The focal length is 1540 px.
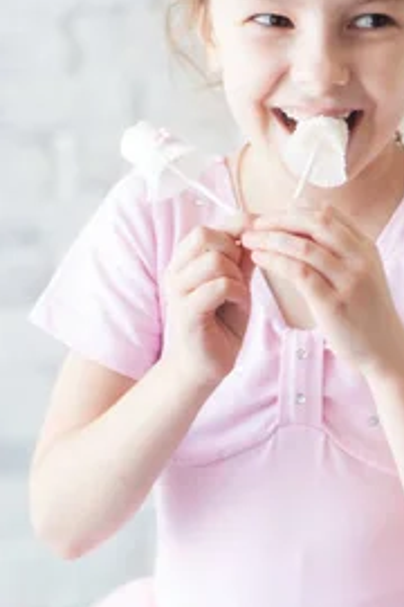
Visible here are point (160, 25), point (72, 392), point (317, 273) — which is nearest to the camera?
point (317, 273)

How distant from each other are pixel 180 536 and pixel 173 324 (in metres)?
0.23

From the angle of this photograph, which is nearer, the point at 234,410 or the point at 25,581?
the point at 234,410

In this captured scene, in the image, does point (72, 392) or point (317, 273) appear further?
point (72, 392)

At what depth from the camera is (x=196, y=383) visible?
1038 mm

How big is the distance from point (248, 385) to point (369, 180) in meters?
0.19

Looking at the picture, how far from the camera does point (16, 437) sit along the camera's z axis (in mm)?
2077

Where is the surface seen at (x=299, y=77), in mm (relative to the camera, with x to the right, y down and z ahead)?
(67, -154, 1049)

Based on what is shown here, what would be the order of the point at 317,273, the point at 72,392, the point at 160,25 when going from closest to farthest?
the point at 317,273
the point at 72,392
the point at 160,25

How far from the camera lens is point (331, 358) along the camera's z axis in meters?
1.14

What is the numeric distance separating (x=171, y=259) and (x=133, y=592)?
1.03 ft

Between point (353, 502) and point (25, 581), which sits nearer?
point (353, 502)

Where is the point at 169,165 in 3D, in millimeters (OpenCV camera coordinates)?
(-23, -98, 1096)

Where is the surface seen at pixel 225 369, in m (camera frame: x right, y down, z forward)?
(0.02, 0.04, 1.04)

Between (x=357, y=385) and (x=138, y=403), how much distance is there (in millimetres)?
170

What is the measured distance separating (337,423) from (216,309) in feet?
0.56

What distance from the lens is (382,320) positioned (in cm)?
100

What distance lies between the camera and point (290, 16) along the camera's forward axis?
1068mm

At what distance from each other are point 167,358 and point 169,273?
0.06 m

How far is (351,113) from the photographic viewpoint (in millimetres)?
1071

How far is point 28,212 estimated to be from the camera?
204 centimetres

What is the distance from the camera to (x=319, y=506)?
115 cm

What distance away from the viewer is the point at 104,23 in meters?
2.00
